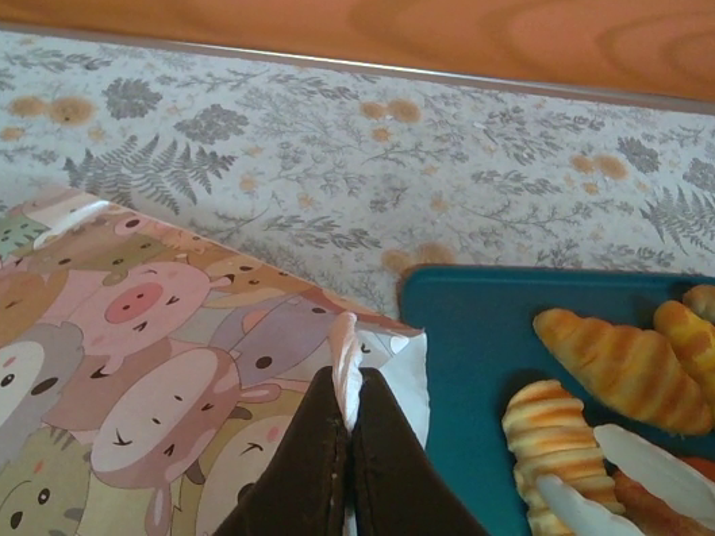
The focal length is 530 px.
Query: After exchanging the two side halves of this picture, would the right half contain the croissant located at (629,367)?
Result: no
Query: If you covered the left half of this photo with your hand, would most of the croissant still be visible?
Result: yes
